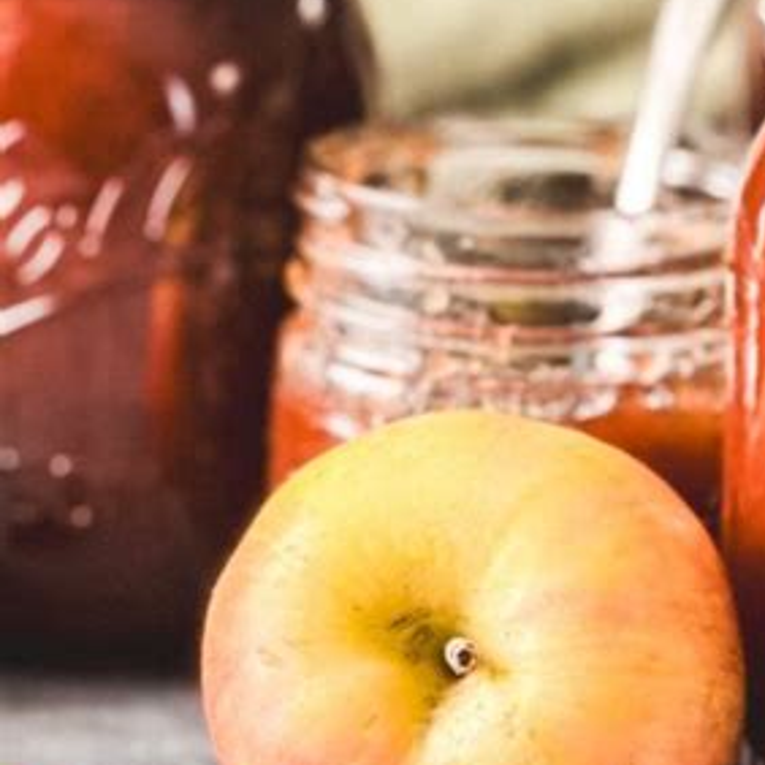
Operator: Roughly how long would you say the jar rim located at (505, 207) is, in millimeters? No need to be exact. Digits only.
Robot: 68
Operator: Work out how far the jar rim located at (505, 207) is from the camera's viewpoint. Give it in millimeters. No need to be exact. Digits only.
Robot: 717
